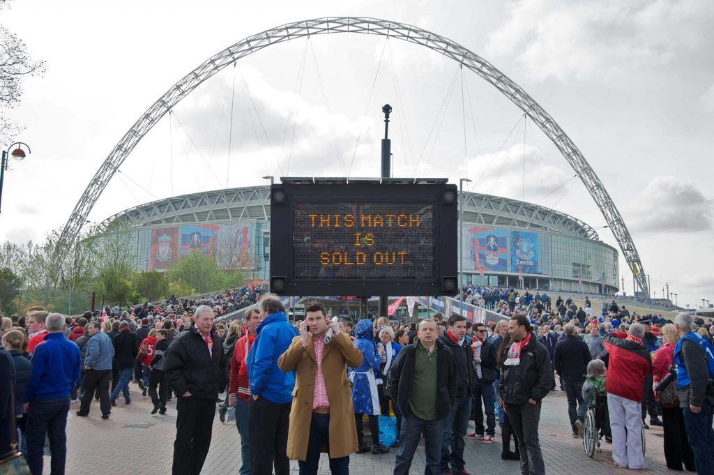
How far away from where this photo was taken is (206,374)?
678 centimetres

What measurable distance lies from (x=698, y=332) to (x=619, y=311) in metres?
27.2

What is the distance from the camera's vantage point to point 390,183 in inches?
458

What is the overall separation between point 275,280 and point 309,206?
1521 mm

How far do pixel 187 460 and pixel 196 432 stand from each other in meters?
0.33

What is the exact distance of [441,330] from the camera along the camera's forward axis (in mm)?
9820

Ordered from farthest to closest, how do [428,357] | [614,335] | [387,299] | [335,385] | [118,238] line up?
1. [118,238]
2. [387,299]
3. [614,335]
4. [428,357]
5. [335,385]

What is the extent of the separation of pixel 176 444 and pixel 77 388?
10982 millimetres

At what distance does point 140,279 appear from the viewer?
56.2m

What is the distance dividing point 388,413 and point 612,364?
364 centimetres

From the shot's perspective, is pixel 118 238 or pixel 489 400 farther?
pixel 118 238

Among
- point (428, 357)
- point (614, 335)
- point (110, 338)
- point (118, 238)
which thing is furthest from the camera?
point (118, 238)

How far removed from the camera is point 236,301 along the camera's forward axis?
4091 centimetres

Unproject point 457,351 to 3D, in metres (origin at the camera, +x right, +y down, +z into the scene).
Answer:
(1.33, 1.51, 8.06)

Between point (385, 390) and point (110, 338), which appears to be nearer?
point (385, 390)

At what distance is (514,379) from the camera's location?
7.33 m

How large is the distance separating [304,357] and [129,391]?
11944mm

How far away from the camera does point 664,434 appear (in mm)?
8547

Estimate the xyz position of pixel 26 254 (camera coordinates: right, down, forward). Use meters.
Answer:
(-25.76, 1.36, 47.31)

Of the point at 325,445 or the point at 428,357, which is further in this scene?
the point at 428,357

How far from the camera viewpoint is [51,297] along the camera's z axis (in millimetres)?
33281

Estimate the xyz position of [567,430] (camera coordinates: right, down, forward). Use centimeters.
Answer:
(394, 361, 1137)

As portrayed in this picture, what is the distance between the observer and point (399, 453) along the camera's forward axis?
660 cm
